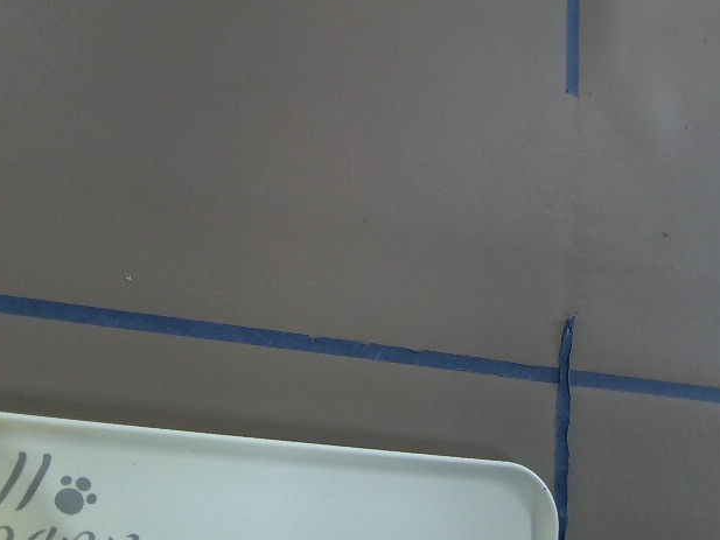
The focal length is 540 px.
- What's the spatial distance between the spot at [655, 348] and the spot at [218, 124], in cm? Roughly is fine. Just the number.
= 33
- Does the spot at [676, 180] appear closer to the camera than the spot at [356, 221] in this picture? Reply YES or NO.
= NO
- camera to the spot at [41, 276] distance pls
[cm] Roughly is fine. Just the number.
= 30
- Please tell me the depth of the spot at [400, 90] as seen from the camera. [cm] Roughly is fine. Just the number.
= 37
